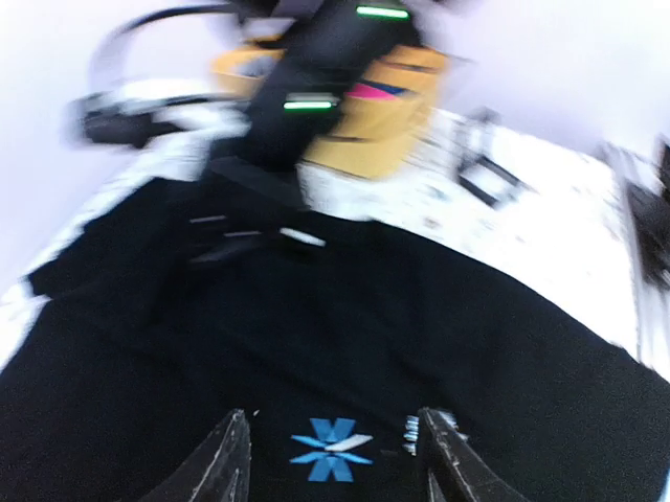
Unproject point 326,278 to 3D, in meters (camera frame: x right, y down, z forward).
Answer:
(-0.005, 0.029, 0.320)

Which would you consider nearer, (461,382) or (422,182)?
(461,382)

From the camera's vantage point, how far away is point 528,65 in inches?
18.60

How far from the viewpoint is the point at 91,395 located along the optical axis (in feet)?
0.820

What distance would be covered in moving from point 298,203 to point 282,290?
5.95 inches

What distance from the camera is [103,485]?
201mm

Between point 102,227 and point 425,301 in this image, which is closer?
point 425,301

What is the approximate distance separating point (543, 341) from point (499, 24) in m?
0.475

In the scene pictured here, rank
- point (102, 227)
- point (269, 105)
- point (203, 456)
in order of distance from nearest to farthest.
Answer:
point (203, 456) < point (269, 105) < point (102, 227)

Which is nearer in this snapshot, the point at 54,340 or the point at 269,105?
the point at 269,105

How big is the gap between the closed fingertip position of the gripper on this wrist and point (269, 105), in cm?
13.9

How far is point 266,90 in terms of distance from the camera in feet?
0.508

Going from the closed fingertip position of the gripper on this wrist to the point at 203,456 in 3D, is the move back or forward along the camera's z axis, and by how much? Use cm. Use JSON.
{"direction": "back", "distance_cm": 2.7}

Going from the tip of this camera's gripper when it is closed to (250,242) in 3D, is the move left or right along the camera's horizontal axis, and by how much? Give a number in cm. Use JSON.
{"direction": "left", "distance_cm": 4.6}

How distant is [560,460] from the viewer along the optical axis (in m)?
0.202

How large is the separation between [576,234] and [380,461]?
32.4cm

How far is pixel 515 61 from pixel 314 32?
0.501 m

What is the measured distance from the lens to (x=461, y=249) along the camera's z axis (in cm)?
34.1

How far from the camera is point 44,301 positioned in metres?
0.311

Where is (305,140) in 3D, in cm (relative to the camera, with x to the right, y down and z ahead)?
(-1.4, -5.5, 17.8)

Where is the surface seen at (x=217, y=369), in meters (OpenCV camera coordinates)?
(-0.094, 0.101, 0.270)

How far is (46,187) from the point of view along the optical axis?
0.394 m

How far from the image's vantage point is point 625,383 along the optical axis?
0.753ft

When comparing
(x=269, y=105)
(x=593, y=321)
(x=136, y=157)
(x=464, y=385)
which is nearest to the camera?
(x=269, y=105)

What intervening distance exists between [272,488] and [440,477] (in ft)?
0.638

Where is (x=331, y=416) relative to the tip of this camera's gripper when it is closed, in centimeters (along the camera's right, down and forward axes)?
(-0.1, 7.5, 15.1)

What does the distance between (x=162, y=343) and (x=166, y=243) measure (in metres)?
0.120
